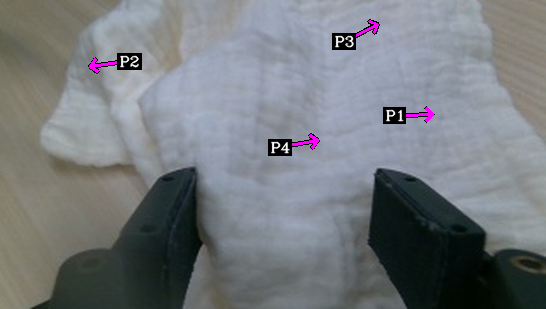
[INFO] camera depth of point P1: 12.7cm
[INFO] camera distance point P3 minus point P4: 4.2cm
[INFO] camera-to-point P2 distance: 16.2cm
